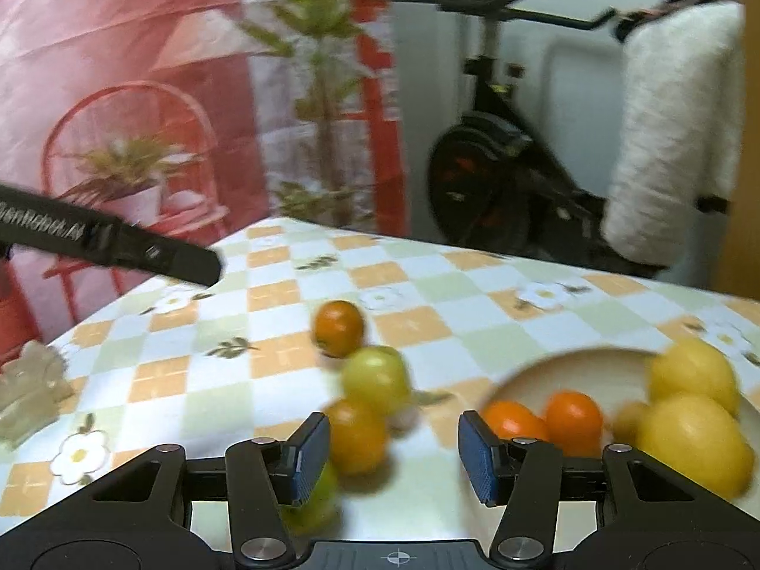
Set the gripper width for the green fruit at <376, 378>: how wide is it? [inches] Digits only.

1.6

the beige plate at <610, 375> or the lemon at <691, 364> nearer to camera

lemon

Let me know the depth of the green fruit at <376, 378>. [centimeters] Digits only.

25.0

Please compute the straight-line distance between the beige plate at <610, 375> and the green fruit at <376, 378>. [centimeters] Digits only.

15.5

